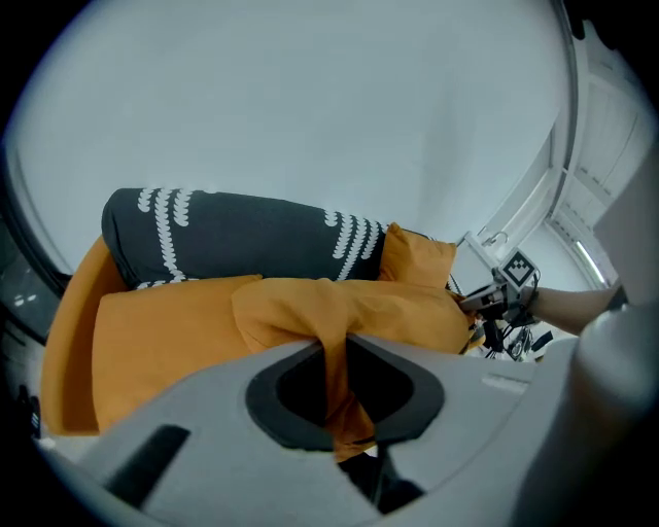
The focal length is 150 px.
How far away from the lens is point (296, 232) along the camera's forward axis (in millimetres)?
485

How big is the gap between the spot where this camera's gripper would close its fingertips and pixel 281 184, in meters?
0.465

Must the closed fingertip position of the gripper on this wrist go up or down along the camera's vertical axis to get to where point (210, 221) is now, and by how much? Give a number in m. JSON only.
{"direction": "up", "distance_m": 0.167}

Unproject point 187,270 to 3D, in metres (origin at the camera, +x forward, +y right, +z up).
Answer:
(0.399, -0.469, -0.027)

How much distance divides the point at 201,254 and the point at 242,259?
5.12 inches

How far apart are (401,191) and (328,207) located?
12.20 inches

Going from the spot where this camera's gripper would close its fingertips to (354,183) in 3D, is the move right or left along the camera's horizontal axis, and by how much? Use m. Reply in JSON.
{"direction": "right", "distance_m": 0.070}

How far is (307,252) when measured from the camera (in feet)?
1.767

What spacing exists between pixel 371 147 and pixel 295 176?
25.5cm

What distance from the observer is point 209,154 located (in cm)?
29.9

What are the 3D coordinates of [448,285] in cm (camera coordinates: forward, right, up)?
(79.7, 69.0, -14.1)

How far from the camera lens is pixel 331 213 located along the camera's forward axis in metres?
0.528

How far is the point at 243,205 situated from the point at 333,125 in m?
0.336

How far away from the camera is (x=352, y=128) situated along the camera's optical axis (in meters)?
0.360

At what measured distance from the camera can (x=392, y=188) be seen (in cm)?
55.9

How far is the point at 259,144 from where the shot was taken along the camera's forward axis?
1.084 ft

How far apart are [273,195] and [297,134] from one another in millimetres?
192

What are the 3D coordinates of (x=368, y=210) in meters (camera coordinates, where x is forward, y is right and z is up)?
(0.608, 0.146, 0.211)

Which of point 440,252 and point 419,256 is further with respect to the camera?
point 440,252

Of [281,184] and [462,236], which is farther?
[462,236]

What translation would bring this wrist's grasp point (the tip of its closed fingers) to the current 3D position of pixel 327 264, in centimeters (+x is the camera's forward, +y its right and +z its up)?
(48.9, -2.5, 4.6)

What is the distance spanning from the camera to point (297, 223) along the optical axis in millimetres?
476

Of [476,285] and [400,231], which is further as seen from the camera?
[476,285]

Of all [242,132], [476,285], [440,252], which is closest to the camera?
[242,132]

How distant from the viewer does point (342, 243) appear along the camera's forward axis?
1.889 feet

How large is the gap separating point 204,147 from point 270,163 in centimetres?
18.6

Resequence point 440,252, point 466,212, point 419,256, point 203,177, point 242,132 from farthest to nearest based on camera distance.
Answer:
point 466,212, point 440,252, point 419,256, point 203,177, point 242,132
